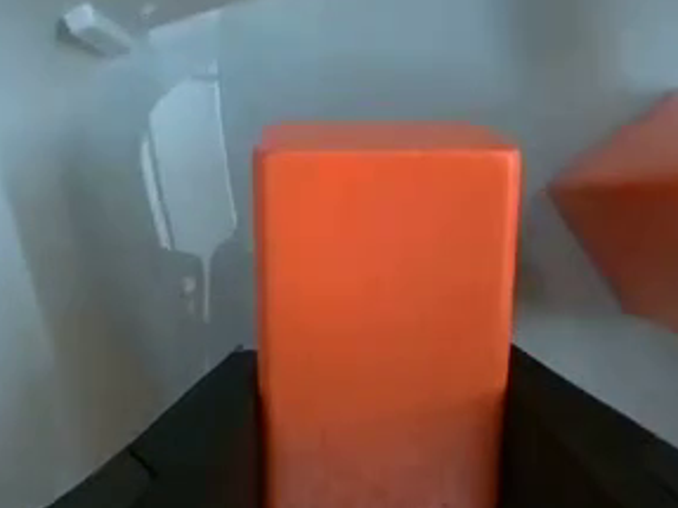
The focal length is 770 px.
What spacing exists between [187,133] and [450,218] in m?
0.07

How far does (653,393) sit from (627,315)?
1.5 cm

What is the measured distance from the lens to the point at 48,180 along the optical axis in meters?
0.13

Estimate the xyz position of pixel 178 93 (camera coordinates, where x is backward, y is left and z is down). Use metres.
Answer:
(-0.142, 0.030, -0.030)

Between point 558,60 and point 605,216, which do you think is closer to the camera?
point 605,216

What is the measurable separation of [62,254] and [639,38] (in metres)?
0.11

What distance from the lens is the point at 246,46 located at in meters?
0.14

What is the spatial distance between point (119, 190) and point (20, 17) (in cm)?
4.0

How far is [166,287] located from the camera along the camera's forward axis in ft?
0.48

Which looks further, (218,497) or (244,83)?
(244,83)

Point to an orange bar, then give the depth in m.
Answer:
(381, 355), 0.087 m

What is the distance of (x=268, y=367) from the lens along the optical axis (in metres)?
0.09

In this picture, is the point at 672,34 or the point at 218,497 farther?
the point at 672,34

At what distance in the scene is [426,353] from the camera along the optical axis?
0.285ft

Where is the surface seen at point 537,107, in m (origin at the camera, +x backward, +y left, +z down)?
(-0.144, -0.037, -0.027)

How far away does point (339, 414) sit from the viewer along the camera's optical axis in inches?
3.48

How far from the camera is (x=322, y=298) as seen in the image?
8.6 cm

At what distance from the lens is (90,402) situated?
0.444 feet
